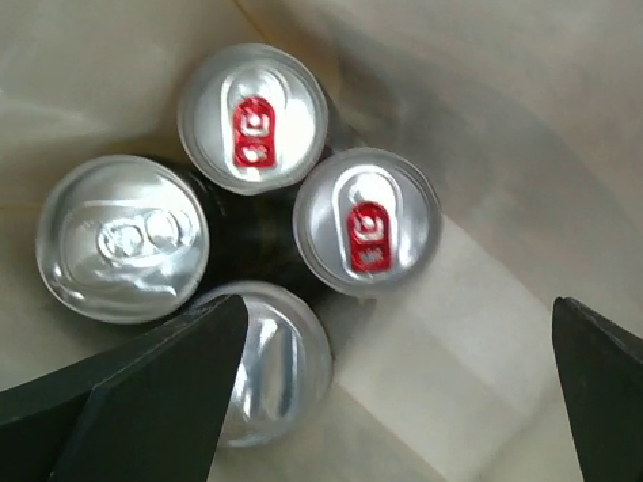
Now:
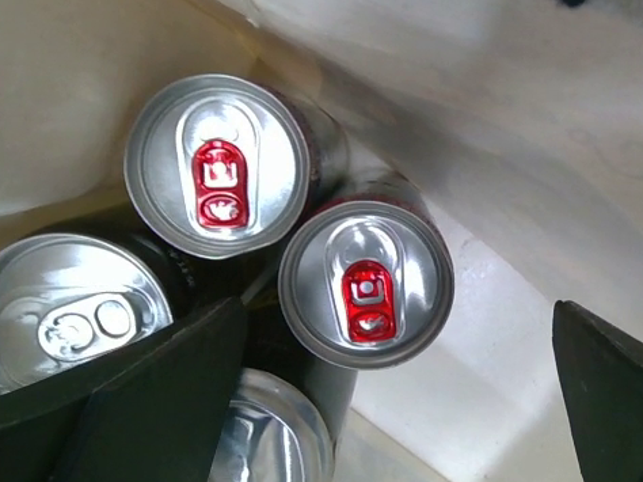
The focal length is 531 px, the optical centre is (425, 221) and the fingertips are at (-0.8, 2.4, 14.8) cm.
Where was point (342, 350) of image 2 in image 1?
[344, 278]
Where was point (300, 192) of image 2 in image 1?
[318, 144]
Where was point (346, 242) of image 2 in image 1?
[354, 185]
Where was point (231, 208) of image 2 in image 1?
[260, 153]
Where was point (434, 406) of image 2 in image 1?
[428, 400]
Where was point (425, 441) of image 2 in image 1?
[418, 435]
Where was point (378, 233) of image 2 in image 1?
[381, 180]
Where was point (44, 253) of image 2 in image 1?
[110, 172]
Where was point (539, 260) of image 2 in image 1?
[525, 250]
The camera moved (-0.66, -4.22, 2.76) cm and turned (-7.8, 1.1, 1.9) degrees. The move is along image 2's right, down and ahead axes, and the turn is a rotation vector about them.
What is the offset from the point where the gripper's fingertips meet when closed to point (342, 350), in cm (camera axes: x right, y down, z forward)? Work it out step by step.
Match in image 1: (344, 278)
Lens distortion: small
Without the rotation = (344, 278) rotated by (7.8, -1.1, -1.9) degrees = (335, 208)
Disparity in y = 208 - 350 = -142 px
Pixels from centre = 208 - 221 = -13 px
Depth = (focal length * move down - pixels from centre * move ahead) / disparity = (531 * (-4.22) - (-13) * 2.76) / (-142) = (-2240.82 - (-35.88)) / (-142) = -2204.94 / (-142) = 15.5 cm
Right of the camera = (x - centre x) * depth / focal length = (342 - 425) * 15.5 / 531 = -2.4 cm
Down from the camera = (y - centre y) * depth / focal length = (350 - 221) * 15.5 / 531 = 3.8 cm
Offset = (right, down, depth) - fingertips = (-2.4, 3.8, 15.5) - (-0.8, 2.4, 14.8) = (-1.6, 1.4, 0.7) cm
Between the fingers? maybe
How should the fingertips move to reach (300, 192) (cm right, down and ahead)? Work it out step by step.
Match in image 1: (318, 144)
Lens distortion: small
Without the rotation = (318, 144) rotated by (7.8, -1.1, -1.9) degrees = (300, 72)
Disparity in y = 72 - 192 = -120 px
Pixels from centre = 72 - 221 = -149 px
Depth = (focal length * move down - pixels from centre * move ahead) / disparity = (531 * (-4.22) - (-149) * 2.76) / (-120) = (-2240.82 - (-411.24)) / (-120) = -1829.58 / (-120) = 15.2 cm
Right of the camera = (x - centre x) * depth / focal length = (300 - 425) * 15.2 / 531 = -3.6 cm
Down from the camera = (y - centre y) * depth / focal length = (192 - 221) * 15.2 / 531 = -0.8 cm
Offset = (right, down, depth) - fingertips = (-3.6, -0.8, 15.2) - (-0.8, 2.4, 14.8) = (-2.8, -3.2, 0.4) cm
Between the fingers? no
